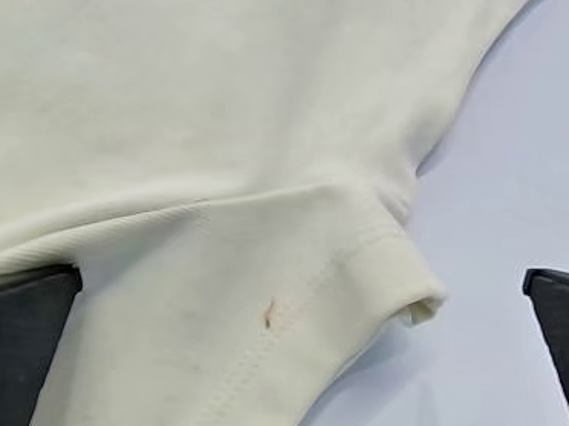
How much distance separates the camera from point (x=335, y=209) in mm? Return JSON.

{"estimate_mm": 116}

If I'm looking through this camera, how far away is point (x=173, y=52) in mm? Return JSON.

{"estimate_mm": 125}

farther from camera: point (x=321, y=100) or point (x=231, y=318)? Return JSON.

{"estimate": "point (x=321, y=100)"}

Which is nearer to us in this shot, point (x=490, y=417) or point (x=104, y=182)? Return JSON.

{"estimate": "point (x=104, y=182)"}

Estimate the true distance between point (x=104, y=182) and point (x=173, y=52). [mm] Return JSON.

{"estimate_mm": 41}

Point (x=401, y=409) is how far from point (x=490, y=417) in mm? Return JSON.

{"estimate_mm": 32}

How far into the scene is point (x=401, y=409), counting from the camera in mm? Return JSON.

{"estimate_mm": 125}

